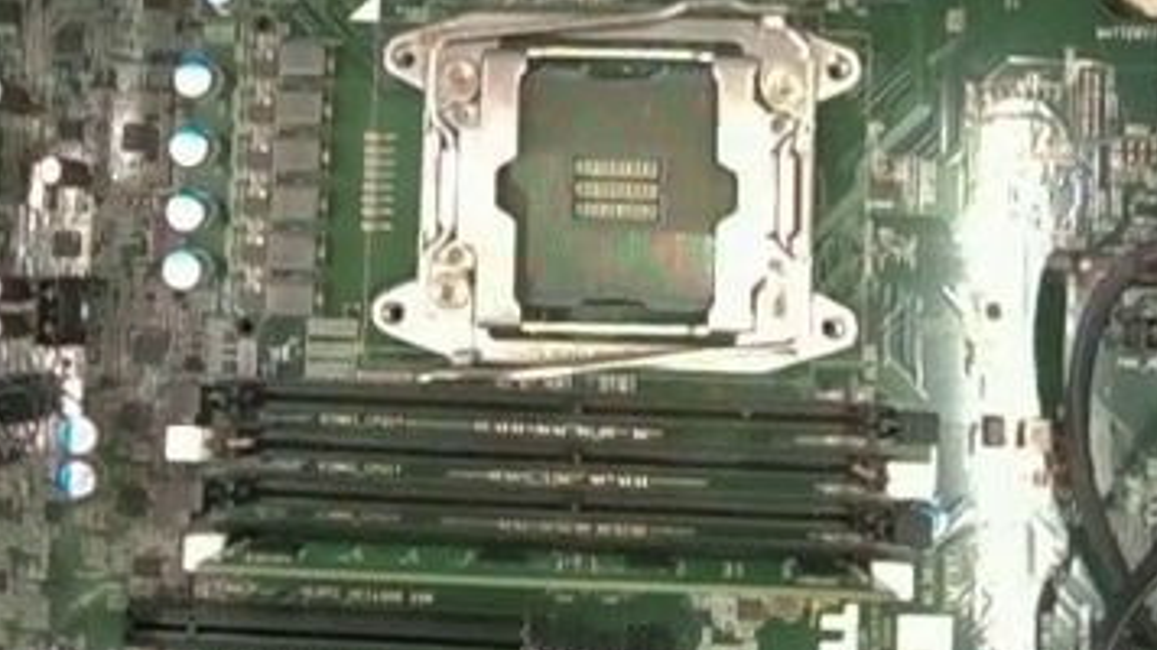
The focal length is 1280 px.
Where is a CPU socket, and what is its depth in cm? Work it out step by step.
Pixel: (615, 160)
Endpoints: (424, 190), (810, 190)
Span in the image = 810 - 424 = 386 px
Physical span: about 8.4 cm
Depth = focal length * physical span / span in the image = 1280 * 8.4 / 386 = 27.9 cm
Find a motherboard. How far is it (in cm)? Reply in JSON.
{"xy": [505, 212], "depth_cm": 27.5}
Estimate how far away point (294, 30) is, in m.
0.29
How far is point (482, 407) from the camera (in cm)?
27.7
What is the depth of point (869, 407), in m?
0.27
